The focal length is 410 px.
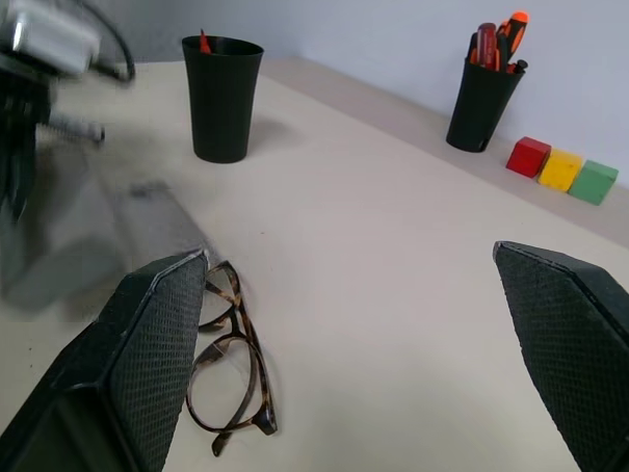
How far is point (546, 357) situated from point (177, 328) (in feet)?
0.238

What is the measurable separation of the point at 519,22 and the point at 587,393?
0.579 meters

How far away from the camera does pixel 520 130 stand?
0.612m

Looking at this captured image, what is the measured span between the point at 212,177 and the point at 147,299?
1.225ft

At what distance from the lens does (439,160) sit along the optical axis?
1.856ft

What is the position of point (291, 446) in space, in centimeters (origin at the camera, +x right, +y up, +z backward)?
(-1.2, -10.9, -21.0)

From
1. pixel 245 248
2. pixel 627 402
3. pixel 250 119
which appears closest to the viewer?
pixel 627 402

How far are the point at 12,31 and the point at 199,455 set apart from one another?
9.36 inches

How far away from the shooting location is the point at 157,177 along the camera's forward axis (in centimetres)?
40.8

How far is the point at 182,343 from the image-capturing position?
8.3cm

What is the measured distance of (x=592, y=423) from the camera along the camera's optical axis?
6.7cm

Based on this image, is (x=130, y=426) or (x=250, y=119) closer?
(x=130, y=426)

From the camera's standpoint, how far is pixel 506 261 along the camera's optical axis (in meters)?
0.096

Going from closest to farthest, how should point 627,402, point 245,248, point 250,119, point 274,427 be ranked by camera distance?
1. point 627,402
2. point 274,427
3. point 245,248
4. point 250,119

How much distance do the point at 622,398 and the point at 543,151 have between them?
54.8 cm

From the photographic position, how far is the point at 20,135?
245mm

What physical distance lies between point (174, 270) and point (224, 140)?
37.8cm

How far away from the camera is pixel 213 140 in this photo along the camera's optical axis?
0.434 metres

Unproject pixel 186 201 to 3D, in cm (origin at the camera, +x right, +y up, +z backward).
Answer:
(-11.9, 3.2, -38.1)

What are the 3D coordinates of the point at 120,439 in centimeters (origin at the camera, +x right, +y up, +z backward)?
(-2.9, -3.0, -6.0)

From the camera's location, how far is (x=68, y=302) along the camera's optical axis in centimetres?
25.7

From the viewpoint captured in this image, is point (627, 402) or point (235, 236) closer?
point (627, 402)

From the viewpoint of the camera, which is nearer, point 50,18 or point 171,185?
point 50,18
